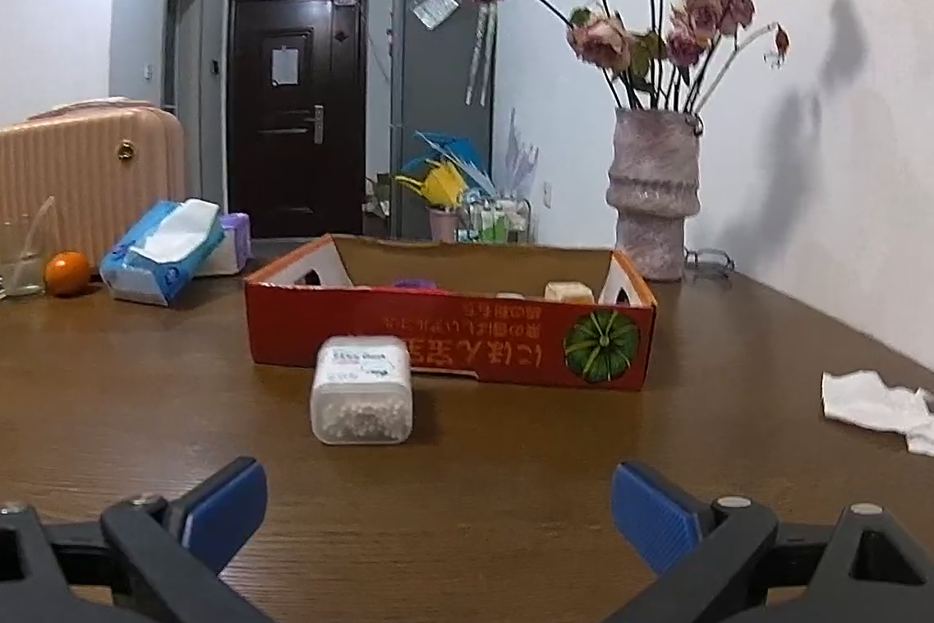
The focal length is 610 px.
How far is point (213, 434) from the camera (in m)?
0.386
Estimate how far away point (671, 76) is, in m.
0.734
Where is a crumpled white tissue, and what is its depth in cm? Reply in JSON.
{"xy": [884, 409], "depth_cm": 40.3}
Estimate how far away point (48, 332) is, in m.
0.563
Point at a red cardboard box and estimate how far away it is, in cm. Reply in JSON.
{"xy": [439, 343], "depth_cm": 47.2}
